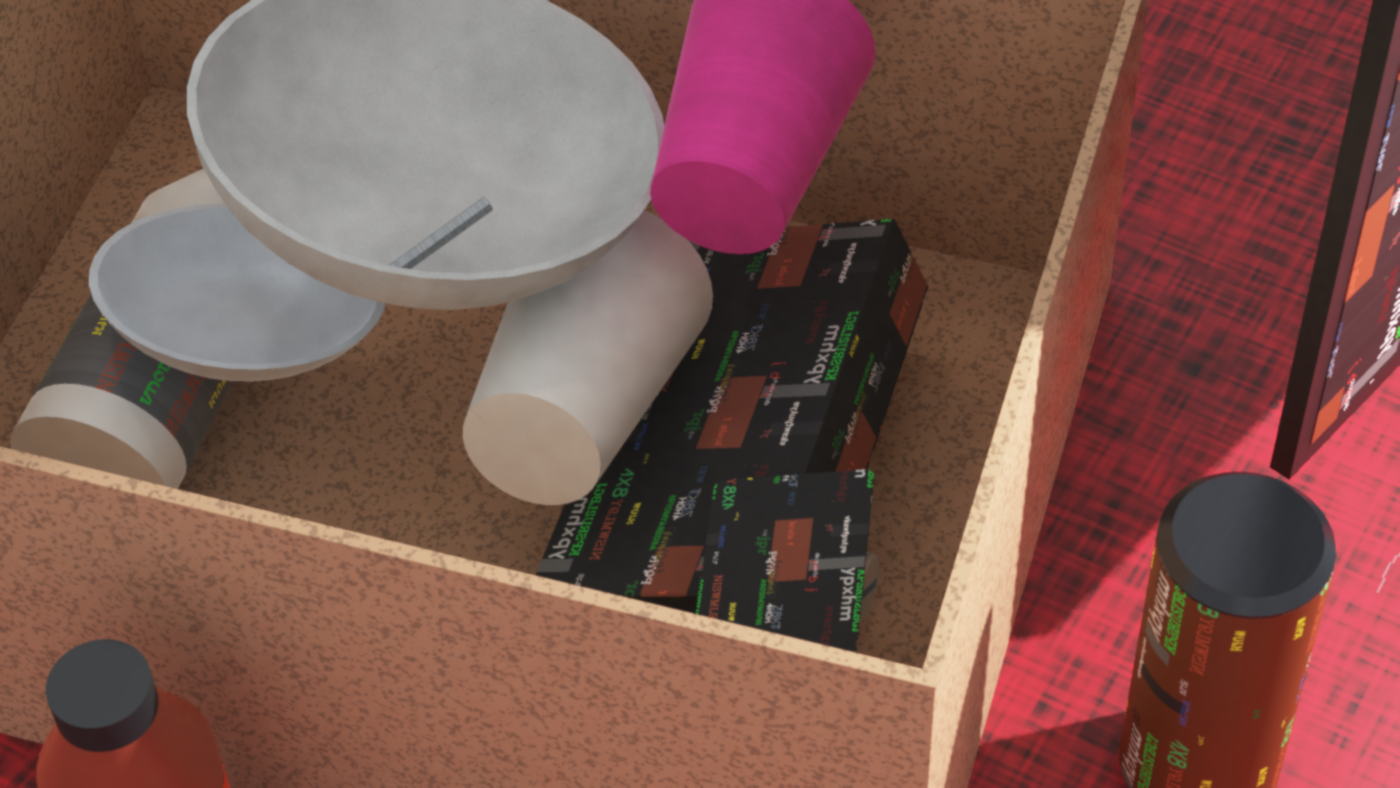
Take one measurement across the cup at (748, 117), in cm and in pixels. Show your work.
Physical span ≈ 5.5 cm
Opposite edges: (671, 100), (834, 137)
Span in pixels = √((834 − 671)² + (137 − 100)²) = 167 px
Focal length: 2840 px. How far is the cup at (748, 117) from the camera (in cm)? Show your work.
Distance from the camera = focal length × physical span ÷ span in pixels = 2840 × 5.5 ÷ 167 = 93.5 cm
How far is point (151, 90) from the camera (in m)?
1.153
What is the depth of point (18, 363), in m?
1.066
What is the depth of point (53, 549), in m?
0.859
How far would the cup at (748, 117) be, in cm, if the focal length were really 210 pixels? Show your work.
Distance from the camera = focal length × physical span ÷ span in pixels = 210 × 5.5 ÷ 167 = 6.9 cm
